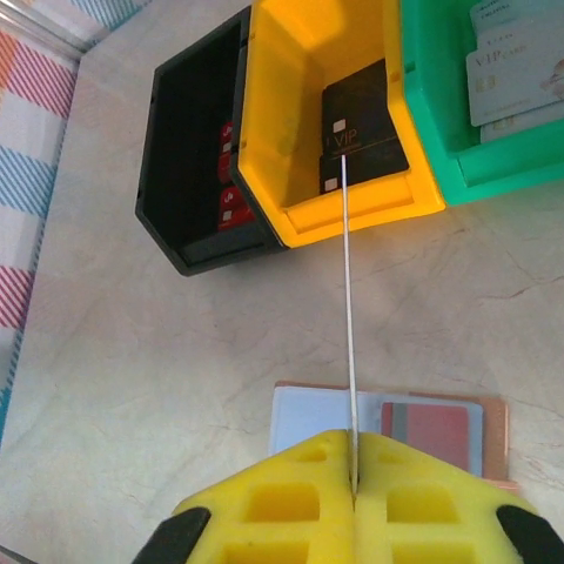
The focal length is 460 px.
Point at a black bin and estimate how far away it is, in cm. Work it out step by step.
Position in the image: (200, 85)
Opposite edges: (184, 51), (215, 267)
Span in the image = sqrt((215 - 184)^2 + (267 - 51)^2) = 218 px
Physical span: about 18.3 cm
Distance = focal length * physical span / span in the image = 460 * 18.3 / 218 = 38.6 cm
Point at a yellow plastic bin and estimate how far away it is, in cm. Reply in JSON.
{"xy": [307, 44], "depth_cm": 36.1}
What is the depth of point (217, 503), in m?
0.07
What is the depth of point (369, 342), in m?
0.31
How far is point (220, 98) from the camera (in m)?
0.43
